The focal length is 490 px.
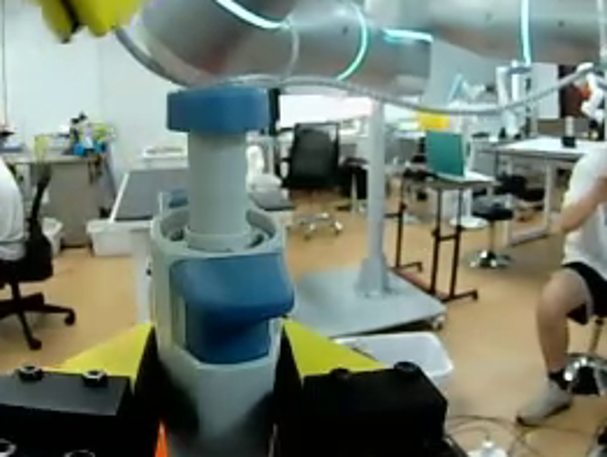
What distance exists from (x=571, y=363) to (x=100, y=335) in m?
2.278

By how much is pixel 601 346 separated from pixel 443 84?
4495mm

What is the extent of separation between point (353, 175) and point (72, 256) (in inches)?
99.09

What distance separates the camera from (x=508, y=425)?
5.519 feet

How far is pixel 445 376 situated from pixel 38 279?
1868 mm

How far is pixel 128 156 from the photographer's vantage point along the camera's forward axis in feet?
16.222

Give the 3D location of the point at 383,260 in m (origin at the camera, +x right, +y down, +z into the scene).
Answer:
(0.446, 0.187, 2.721)

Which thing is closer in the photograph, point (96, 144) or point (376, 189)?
point (376, 189)

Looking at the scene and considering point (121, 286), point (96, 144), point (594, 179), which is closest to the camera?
point (594, 179)

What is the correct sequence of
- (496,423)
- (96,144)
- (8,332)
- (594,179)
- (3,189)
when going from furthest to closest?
(96,144)
(8,332)
(3,189)
(496,423)
(594,179)

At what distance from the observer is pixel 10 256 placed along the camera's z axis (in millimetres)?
2058

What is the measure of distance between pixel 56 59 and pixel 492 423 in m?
4.964

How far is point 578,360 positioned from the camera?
195.3 cm

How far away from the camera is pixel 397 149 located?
4807mm

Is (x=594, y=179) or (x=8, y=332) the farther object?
(x=8, y=332)

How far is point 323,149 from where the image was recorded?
427.2 centimetres

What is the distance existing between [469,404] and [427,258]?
1.773m

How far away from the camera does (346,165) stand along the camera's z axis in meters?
4.353

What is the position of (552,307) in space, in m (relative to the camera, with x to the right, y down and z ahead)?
(0.937, 0.325, 1.668)

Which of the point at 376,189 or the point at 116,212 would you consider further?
the point at 376,189

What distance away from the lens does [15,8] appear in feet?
13.615

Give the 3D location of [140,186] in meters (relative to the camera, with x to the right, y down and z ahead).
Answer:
(-0.779, -0.190, 2.262)

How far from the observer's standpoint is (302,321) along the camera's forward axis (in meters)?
2.396
